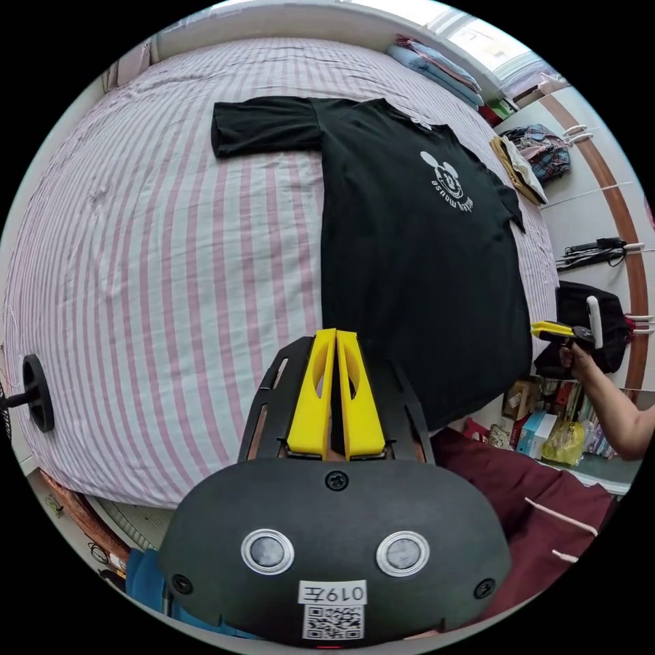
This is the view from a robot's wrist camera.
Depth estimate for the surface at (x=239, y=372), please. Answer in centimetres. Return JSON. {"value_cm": 25.1}
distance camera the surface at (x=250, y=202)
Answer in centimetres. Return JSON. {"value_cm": 24.7}
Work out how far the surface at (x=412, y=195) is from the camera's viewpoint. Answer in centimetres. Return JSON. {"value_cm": 32.2}
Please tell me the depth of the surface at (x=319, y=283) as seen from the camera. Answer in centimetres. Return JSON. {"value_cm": 28.5}
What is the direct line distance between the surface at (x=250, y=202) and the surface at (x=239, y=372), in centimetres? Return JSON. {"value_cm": 25.8}
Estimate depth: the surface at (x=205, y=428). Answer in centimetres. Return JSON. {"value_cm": 22.7}
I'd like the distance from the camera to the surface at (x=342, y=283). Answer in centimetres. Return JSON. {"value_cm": 28.4}
